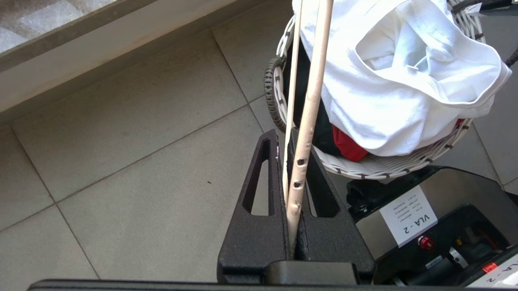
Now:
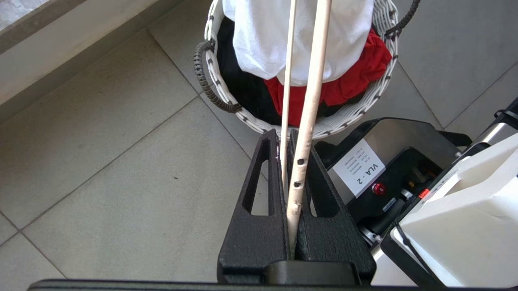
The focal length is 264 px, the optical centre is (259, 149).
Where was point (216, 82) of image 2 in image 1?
[279, 101]
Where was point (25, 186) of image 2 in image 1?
[68, 162]
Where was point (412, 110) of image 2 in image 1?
[469, 158]
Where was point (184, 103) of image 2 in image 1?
[232, 109]
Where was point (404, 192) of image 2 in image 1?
[451, 251]
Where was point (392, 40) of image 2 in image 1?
hidden
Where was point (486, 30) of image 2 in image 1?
out of view
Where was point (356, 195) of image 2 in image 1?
[399, 244]
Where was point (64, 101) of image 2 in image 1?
[119, 87]
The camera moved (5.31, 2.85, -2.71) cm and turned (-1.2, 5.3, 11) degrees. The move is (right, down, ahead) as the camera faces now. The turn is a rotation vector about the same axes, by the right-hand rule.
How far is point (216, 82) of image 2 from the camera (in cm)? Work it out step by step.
Match in image 1: (279, 101)
Lens distortion: small
With the camera's turn undone = (279, 101) rotated by (1.2, -5.3, -11) degrees = (245, 95)
Disparity in x = 245 - 216 = 29 px
Pixels from centre = 245 - 259 = -14 px
Depth = (focal length * move right - pixels from centre * move ahead) / disparity = (264 * 5.31 - (-14) * (-2.71)) / 29 = (1401.84 - 37.94) / 29 = 1363.9 / 29 = 47.0 cm
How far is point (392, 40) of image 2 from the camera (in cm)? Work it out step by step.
Match in image 1: hidden, so can't triangulate
Depth: about 52.4 cm
